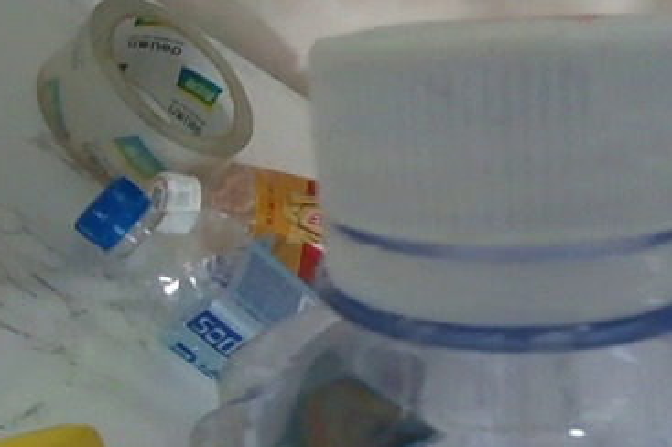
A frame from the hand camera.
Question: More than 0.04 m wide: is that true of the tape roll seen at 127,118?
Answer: Yes.

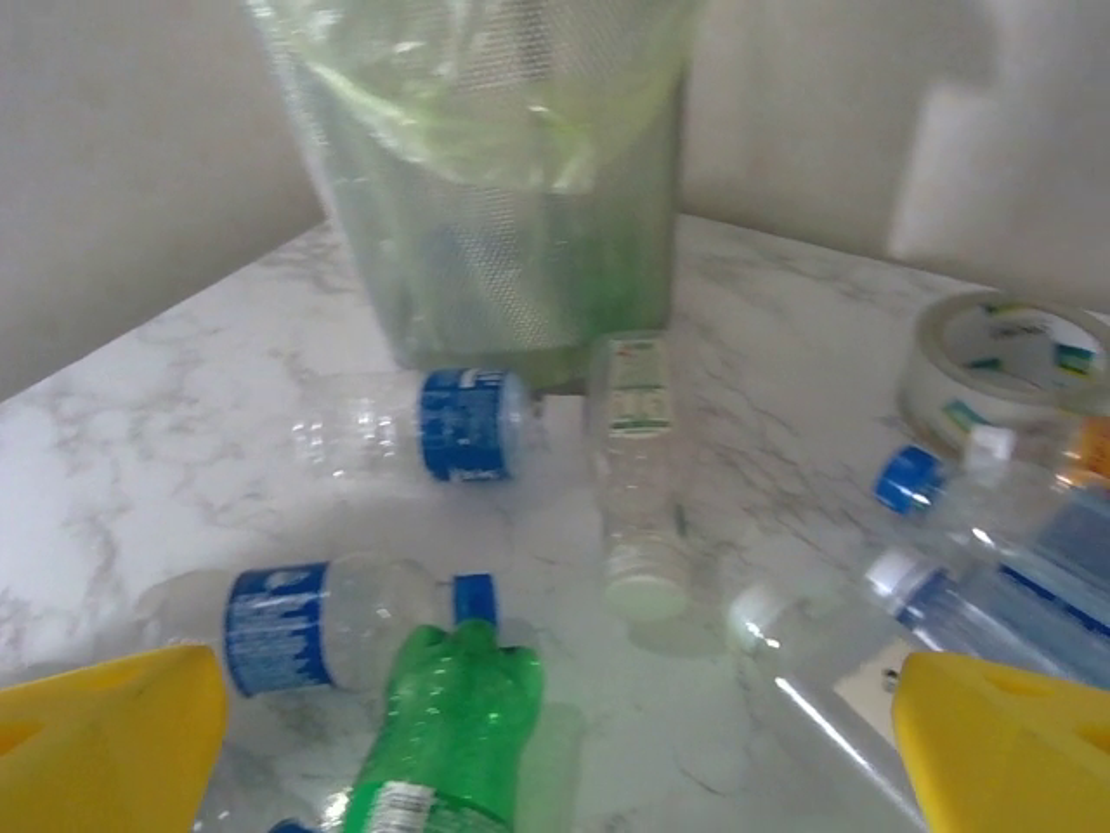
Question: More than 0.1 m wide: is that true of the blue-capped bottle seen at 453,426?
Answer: No.

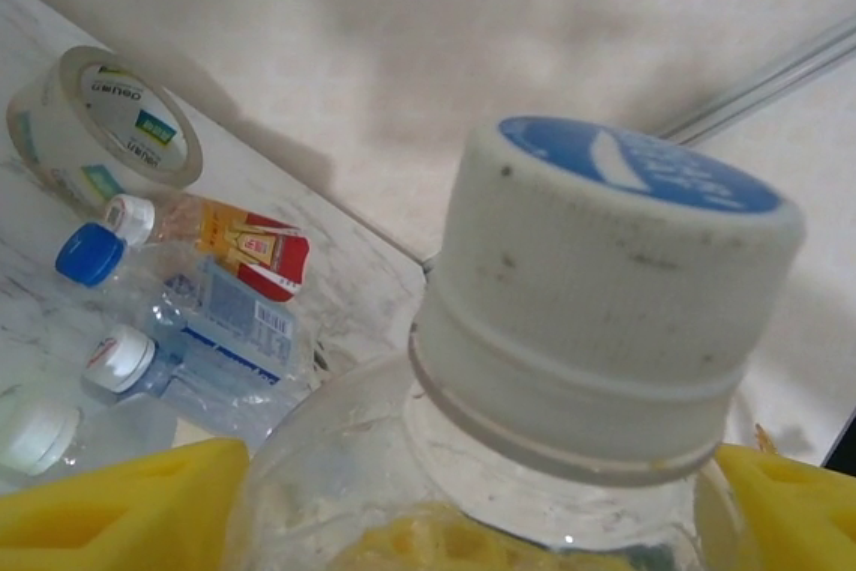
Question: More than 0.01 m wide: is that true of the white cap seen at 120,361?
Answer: Yes.

